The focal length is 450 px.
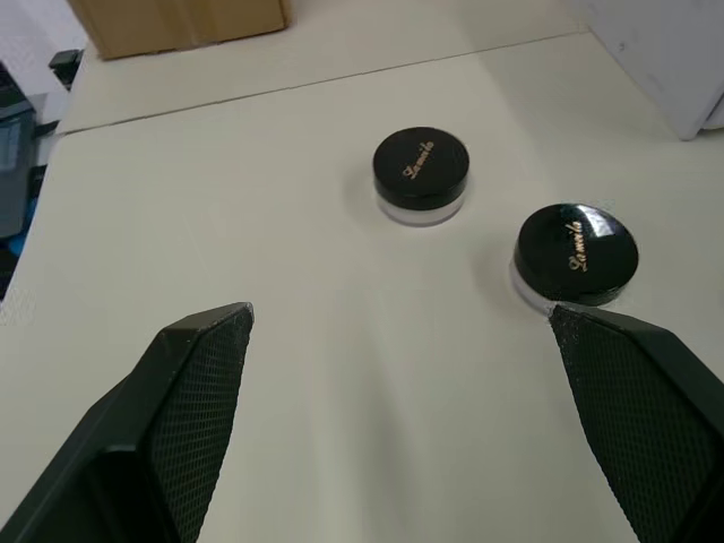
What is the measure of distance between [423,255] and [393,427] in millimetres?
91

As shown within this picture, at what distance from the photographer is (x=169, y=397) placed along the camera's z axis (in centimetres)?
6.1

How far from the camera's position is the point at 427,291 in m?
0.22

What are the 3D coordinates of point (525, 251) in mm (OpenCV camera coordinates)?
(75, -7, 201)

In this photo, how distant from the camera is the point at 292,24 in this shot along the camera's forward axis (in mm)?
396

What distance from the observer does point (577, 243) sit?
0.20 m

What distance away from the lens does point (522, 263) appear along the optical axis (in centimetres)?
20.2

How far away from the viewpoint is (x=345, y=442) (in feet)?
0.61

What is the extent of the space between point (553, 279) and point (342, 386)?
104 mm

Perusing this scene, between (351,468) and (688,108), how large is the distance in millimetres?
265

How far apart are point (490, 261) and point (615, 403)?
157mm

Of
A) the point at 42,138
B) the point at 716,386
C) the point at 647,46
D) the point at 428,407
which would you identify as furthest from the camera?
the point at 42,138

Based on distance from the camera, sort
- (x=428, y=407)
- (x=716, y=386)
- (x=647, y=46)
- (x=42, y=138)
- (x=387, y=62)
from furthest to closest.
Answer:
(x=42, y=138) > (x=387, y=62) > (x=647, y=46) > (x=428, y=407) > (x=716, y=386)

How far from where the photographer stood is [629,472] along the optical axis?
7.2cm

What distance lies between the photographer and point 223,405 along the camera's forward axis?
80 millimetres

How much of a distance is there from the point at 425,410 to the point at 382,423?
1.9 centimetres

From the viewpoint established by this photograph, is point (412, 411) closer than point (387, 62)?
Yes

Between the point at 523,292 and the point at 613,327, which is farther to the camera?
the point at 523,292

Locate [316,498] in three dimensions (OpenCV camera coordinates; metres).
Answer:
(-0.017, 0.091, 0.174)

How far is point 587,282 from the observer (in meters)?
0.19

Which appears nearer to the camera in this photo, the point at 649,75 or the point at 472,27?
the point at 649,75

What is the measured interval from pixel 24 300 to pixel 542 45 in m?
0.38

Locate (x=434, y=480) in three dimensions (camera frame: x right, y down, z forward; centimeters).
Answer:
(2.9, 8.2, 17.1)
